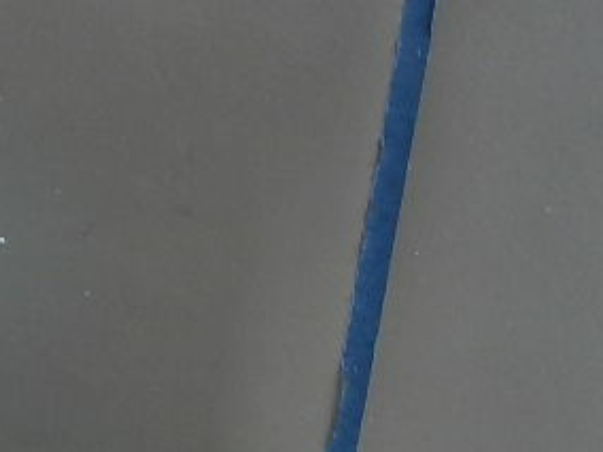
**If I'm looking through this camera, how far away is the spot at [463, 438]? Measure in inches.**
I'd estimate 12.3in.

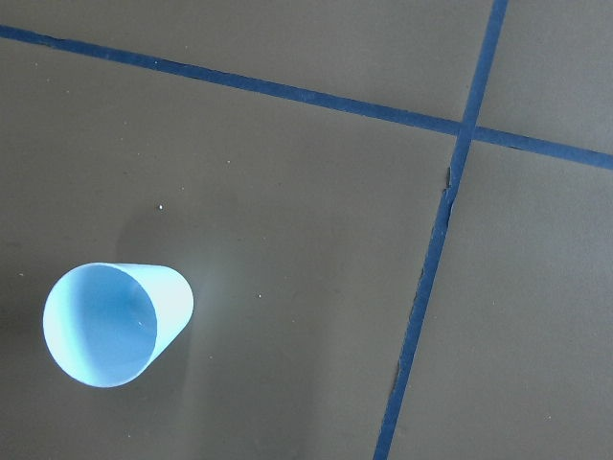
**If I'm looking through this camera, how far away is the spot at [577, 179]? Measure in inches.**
I'd estimate 12.3in.

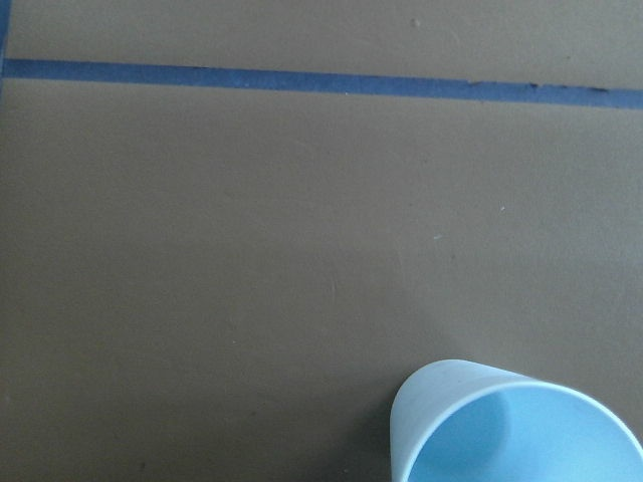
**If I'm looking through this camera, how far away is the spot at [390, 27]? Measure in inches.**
I'd estimate 9.0in.

